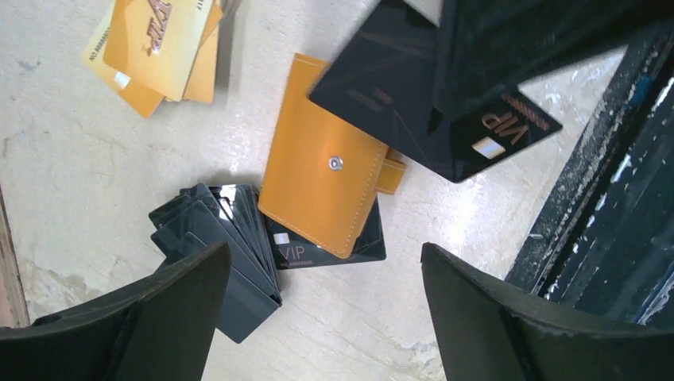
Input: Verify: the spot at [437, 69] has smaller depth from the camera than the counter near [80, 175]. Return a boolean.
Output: true
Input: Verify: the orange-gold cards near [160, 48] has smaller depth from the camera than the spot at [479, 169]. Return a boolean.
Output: false
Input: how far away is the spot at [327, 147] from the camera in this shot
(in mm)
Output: Roughly 197 millimetres from the viewpoint.
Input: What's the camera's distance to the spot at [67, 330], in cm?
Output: It's 6.1 centimetres away.
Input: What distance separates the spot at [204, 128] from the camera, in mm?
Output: That's 236 millimetres.
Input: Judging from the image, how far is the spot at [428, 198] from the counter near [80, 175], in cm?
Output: Around 26.3 centimetres.
